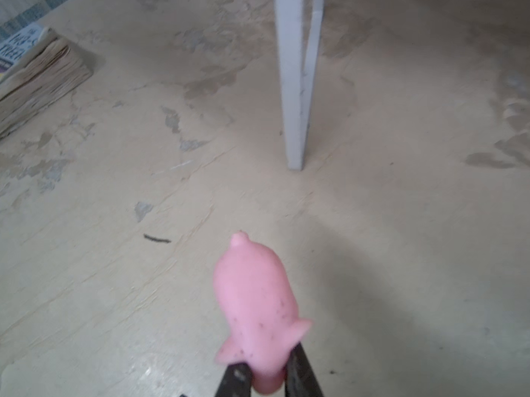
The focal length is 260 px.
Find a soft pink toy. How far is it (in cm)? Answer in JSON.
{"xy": [254, 293], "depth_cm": 8.3}
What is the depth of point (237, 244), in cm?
9.3
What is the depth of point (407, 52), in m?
0.255
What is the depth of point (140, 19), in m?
0.340
